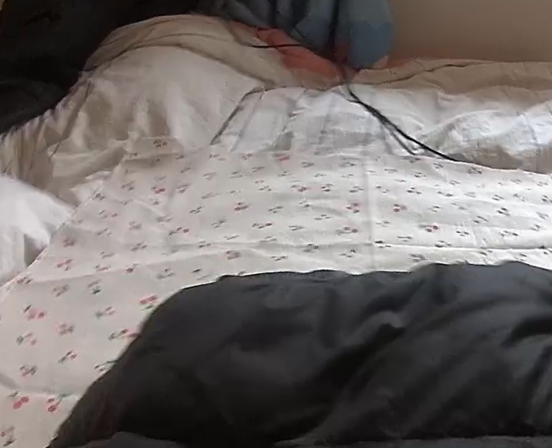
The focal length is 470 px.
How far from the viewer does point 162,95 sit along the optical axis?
0.631m

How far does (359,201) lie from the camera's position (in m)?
0.485

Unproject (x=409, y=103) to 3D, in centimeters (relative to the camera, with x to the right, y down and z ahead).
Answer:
(19.6, -19.3, 69.8)

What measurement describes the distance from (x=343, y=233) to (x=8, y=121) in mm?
471

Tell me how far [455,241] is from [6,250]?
407 millimetres

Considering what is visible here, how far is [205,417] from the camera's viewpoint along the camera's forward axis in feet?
0.453

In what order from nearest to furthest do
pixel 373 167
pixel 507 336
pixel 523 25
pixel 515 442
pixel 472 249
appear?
1. pixel 515 442
2. pixel 507 336
3. pixel 472 249
4. pixel 373 167
5. pixel 523 25

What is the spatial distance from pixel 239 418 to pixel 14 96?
613 millimetres

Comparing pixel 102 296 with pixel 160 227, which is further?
pixel 160 227

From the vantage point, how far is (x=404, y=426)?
4.71 inches

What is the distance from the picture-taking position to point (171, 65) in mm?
669

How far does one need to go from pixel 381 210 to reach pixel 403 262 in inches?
3.49

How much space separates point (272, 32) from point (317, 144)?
1.227ft

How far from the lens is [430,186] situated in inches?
20.04

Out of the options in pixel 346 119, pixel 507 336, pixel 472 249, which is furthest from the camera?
pixel 346 119

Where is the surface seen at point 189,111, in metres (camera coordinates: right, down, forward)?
(-0.120, -0.157, 0.633)

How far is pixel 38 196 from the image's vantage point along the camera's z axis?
17.83 inches

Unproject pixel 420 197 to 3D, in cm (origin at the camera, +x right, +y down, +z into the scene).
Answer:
(15.2, -3.2, 48.8)

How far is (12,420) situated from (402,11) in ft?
3.129

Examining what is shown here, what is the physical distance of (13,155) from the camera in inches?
21.86

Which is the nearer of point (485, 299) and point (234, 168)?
point (485, 299)

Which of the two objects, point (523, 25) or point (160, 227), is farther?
point (523, 25)

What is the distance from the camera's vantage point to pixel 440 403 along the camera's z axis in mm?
123
